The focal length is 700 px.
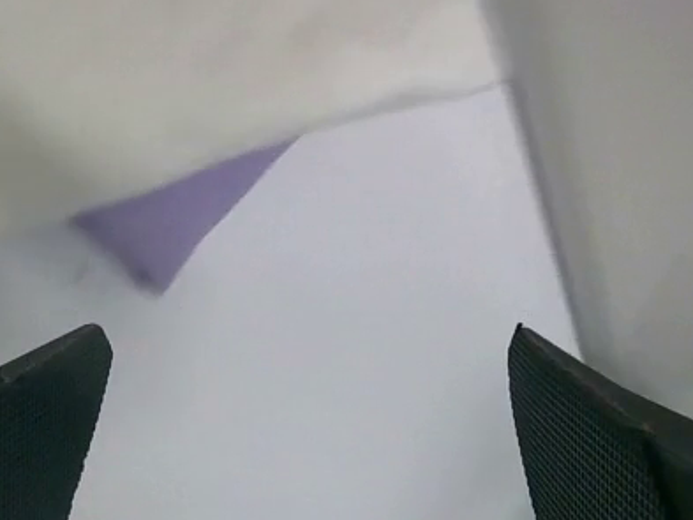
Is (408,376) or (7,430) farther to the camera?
(408,376)

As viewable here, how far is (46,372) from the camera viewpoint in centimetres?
11.7

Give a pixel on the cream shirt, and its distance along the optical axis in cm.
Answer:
(85, 7), 19.7 cm

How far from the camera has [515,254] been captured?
1.872 ft

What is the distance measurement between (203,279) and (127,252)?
47mm

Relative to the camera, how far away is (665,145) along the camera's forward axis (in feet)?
1.60

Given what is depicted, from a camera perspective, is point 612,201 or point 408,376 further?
point 612,201

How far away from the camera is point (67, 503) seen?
124mm

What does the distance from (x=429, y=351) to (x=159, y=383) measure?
0.775ft

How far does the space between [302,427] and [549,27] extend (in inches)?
11.94

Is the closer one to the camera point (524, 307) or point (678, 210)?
point (678, 210)

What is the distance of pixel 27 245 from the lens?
0.790 ft

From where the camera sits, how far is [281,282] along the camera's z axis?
1.157 ft

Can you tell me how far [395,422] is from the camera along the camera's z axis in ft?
1.58

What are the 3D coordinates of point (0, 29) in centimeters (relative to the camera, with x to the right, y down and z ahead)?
(-9.2, -6.1, 18.1)

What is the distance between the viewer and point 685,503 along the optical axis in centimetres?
7.4

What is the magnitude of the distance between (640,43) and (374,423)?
29.4 centimetres

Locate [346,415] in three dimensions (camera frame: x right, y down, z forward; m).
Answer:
(0.000, 0.097, 0.432)
